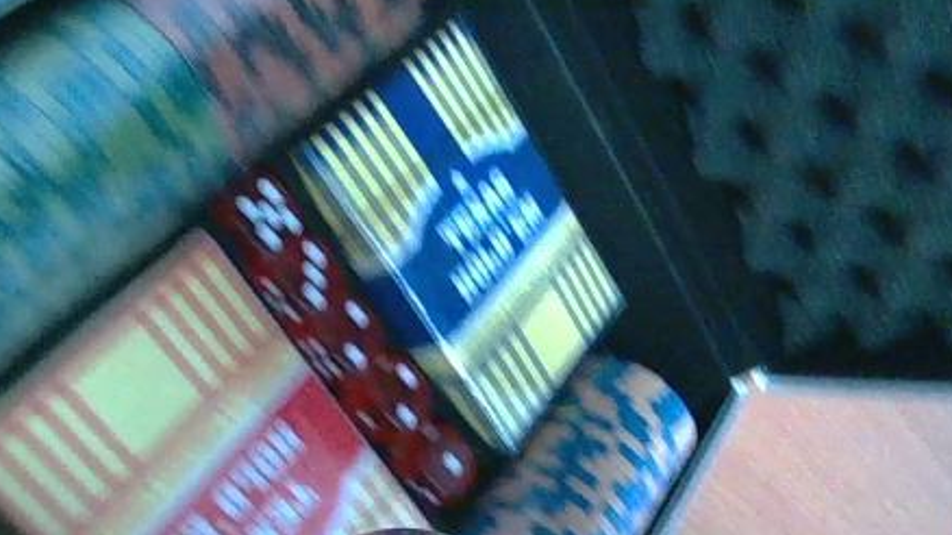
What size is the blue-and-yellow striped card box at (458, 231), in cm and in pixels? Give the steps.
True span ≈ 9.1 cm
Edge pixels: (374, 87), (553, 391)
Span in pixels = sqrt((553 - 374)^2 + (391 - 87)^2) = 353 px
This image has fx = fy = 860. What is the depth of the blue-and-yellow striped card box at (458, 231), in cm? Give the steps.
Distance from the camera = focal length * true span / span in pixels = 860 * 9.1 / 353 = 22.2 cm
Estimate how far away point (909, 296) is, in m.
0.23
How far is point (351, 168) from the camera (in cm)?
19.4
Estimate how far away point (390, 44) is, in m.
0.19
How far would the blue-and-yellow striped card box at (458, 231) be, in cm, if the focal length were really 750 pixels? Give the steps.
Distance from the camera = focal length * true span / span in pixels = 750 * 9.1 / 353 = 19.3 cm
